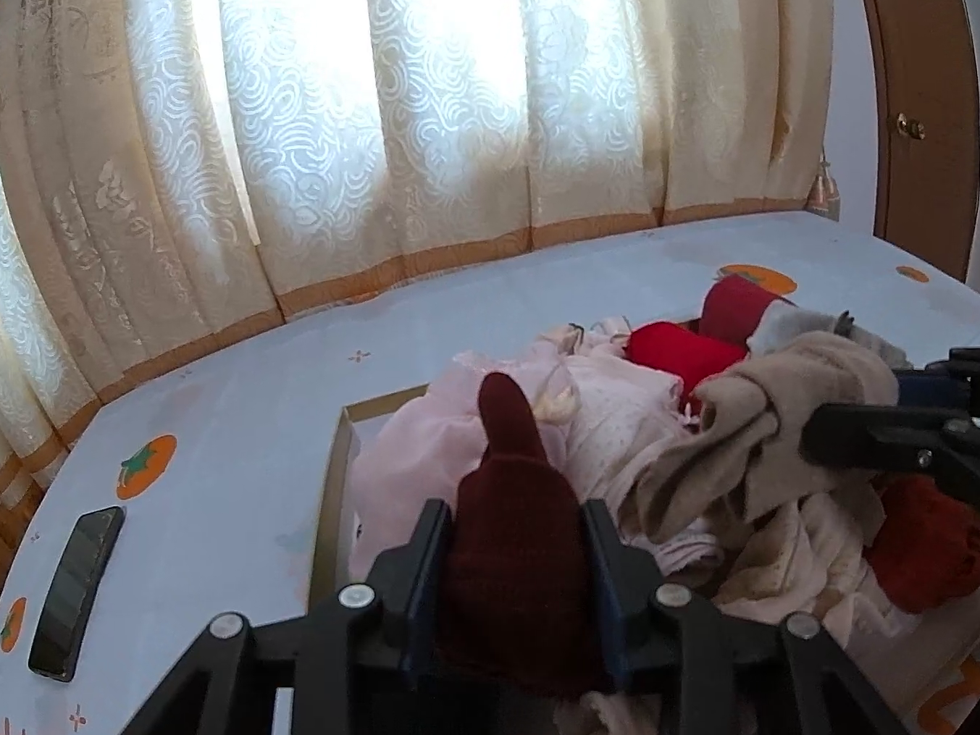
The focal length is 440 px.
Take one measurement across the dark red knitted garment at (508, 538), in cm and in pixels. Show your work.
Real span ≈ 3.0 cm
Endpoints: (451, 546), (579, 529)
Span in pixels = √((579 - 451)² + (546 - 529)²) = 129 px
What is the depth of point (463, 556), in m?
0.093
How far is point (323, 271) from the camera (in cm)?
45.7
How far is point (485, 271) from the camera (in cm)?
48.8
